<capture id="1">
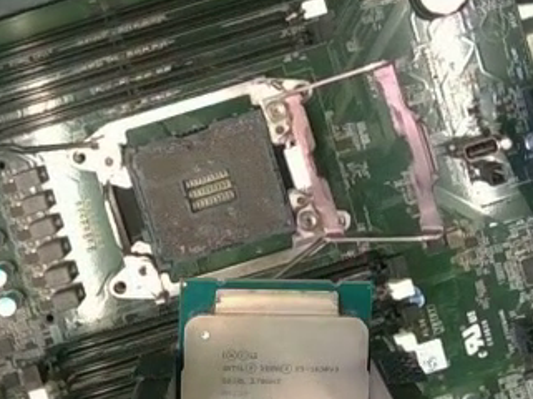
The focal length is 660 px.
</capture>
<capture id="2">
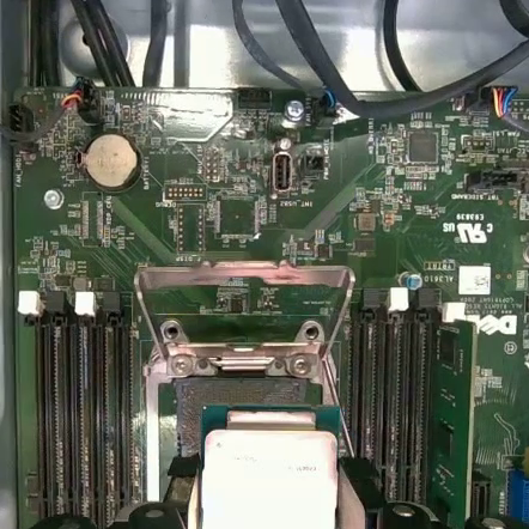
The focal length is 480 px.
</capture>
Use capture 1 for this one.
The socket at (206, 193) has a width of 5.9 cm.
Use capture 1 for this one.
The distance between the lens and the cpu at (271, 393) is 14.6 cm.
